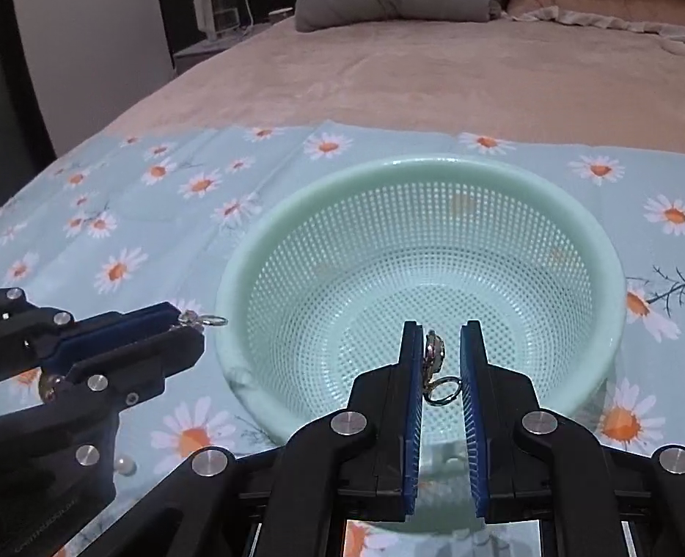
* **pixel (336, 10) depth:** 3.7 ft
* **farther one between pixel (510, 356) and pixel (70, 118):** Pixel (70, 118)
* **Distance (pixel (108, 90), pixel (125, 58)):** 0.6 ft
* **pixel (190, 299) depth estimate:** 1.1 ft
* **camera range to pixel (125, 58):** 5.8 ft
